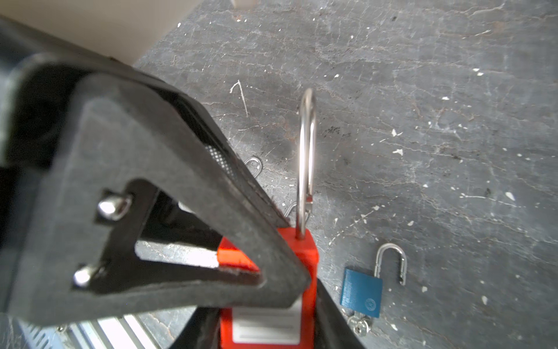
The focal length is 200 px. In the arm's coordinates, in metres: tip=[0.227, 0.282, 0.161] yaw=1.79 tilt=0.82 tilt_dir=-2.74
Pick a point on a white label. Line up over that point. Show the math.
White label: at (260, 325)
Spot straight below the gripper: (264, 286)
Gap right in the image ≈ 0.001 m
Gap up in the image ≈ -0.009 m
Image right, in the arm's axes = (cos(yaw), sin(yaw)) = (cos(1.79), sin(1.79)) = (-0.217, 0.976)
Image up, in the arm's axes = (-sin(yaw), cos(yaw)) = (-0.976, -0.217)
Move = gap right × image right + gap up × image up = 0.001 × (-0.217, 0.976) + (-0.009) × (-0.976, -0.217) = (0.009, 0.003) m
New position = tip + move = (0.227, 0.282) + (0.009, 0.003) = (0.236, 0.285) m
Length of the move = √(0.009² + 0.003²) = 0.009 m
Lined up already (within 0.02 m)? 0.009 < 0.02, so yes
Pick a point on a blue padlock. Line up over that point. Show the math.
Blue padlock: at (361, 292)
Spot straight below the gripper: (264, 286)
Gap right in the image ≈ 0.073 m
Gap up in the image ≈ -0.025 m
Image right, in the arm's axes = (cos(yaw), sin(yaw)) = (cos(1.79), sin(1.79)) = (-0.217, 0.976)
Image up, in the arm's axes = (-sin(yaw), cos(yaw)) = (-0.976, -0.217)
Move = gap right × image right + gap up × image up = 0.073 × (-0.217, 0.976) + (-0.025) × (-0.976, -0.217) = (0.009, 0.077) m
New position = tip + move = (0.227, 0.282) + (0.009, 0.077) = (0.236, 0.359) m
Length of the move = √(0.009² + 0.077²) = 0.078 m
Lined up already (within 0.02 m)? 0.078 ≥ 0.02, so no
